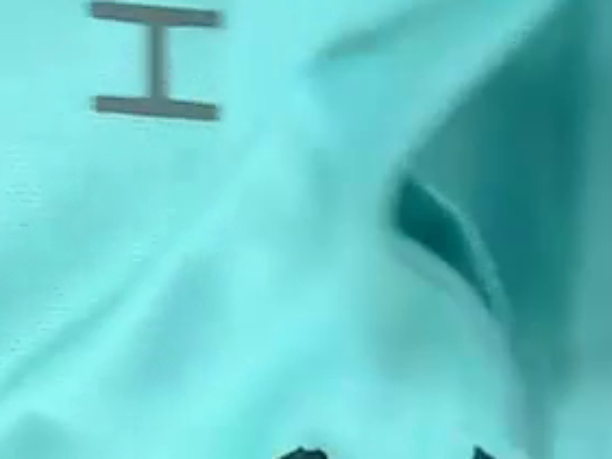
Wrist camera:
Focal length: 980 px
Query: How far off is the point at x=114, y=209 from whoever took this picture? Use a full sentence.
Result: The point at x=114, y=209 has a depth from the camera of 5.8 inches.
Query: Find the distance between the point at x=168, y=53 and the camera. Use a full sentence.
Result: The estimated depth of the point at x=168, y=53 from the camera is 5.7 inches.
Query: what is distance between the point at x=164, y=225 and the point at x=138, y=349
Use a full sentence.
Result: Measured in 3D, the distance from the point at x=164, y=225 to the point at x=138, y=349 is 0.7 inches.
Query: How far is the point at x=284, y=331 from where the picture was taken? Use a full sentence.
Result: The image puts the point at x=284, y=331 at a depth of 5.6 inches.
